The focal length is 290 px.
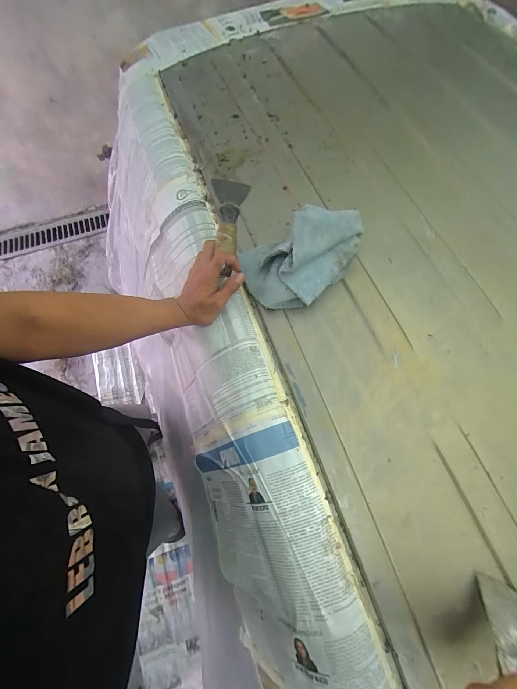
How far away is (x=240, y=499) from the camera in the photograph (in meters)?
0.454

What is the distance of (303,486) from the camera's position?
0.392 meters

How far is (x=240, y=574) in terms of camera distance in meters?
0.476

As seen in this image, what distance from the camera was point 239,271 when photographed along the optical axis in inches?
17.97

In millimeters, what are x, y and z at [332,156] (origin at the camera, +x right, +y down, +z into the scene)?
(158, -398, 605)

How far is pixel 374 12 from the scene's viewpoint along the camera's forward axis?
84.4cm

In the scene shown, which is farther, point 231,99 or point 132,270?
point 132,270

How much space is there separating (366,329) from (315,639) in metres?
0.414

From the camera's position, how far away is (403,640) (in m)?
0.342

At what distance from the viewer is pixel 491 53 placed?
772 mm

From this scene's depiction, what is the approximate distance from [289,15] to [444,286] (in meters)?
1.018

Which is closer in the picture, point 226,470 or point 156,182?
point 226,470

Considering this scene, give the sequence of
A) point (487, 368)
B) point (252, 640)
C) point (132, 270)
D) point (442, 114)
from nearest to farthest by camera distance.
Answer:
point (487, 368)
point (252, 640)
point (442, 114)
point (132, 270)

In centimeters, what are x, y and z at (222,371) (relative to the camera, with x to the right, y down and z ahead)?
(-5.9, 4.4, 46.6)

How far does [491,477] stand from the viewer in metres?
0.379

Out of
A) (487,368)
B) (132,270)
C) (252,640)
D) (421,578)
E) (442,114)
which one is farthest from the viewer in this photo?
(132,270)

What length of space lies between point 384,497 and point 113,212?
3.911 ft

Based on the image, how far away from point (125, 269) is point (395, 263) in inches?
38.35

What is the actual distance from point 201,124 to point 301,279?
1.653ft

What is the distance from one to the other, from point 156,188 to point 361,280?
1.677 feet

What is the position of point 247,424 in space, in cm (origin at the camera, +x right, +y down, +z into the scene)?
(-1.6, 12.1, 43.0)

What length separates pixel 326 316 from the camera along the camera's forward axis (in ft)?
1.541

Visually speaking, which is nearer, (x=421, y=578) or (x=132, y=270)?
(x=421, y=578)
